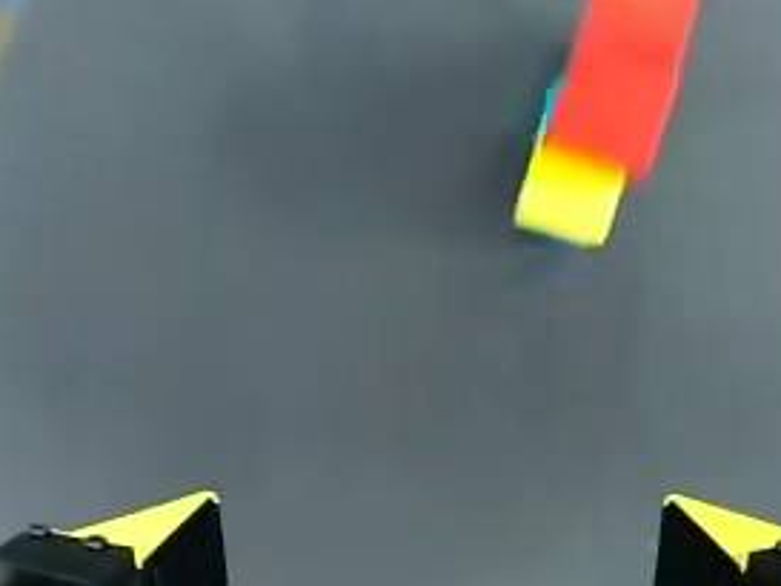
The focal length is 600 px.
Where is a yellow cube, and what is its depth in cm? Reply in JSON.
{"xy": [570, 192], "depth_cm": 18.8}
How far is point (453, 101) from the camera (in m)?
0.276
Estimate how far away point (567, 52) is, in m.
0.271
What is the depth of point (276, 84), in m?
0.281
